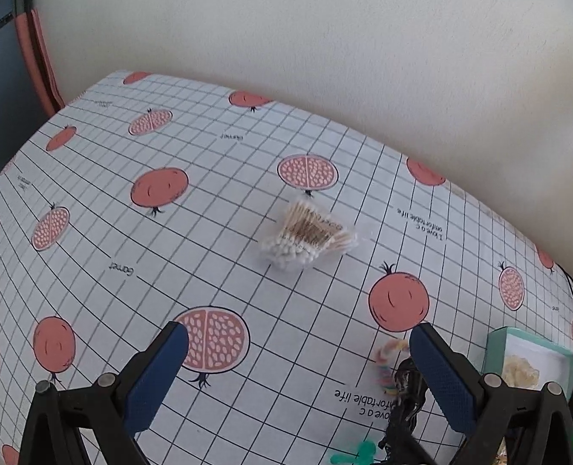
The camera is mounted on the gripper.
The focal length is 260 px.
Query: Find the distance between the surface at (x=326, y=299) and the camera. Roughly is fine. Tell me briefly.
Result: I'd say 23 centimetres.
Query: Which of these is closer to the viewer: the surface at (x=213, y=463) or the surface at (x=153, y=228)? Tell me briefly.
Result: Should be the surface at (x=213, y=463).
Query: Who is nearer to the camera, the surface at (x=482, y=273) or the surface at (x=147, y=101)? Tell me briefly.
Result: It looks like the surface at (x=482, y=273) is nearer.
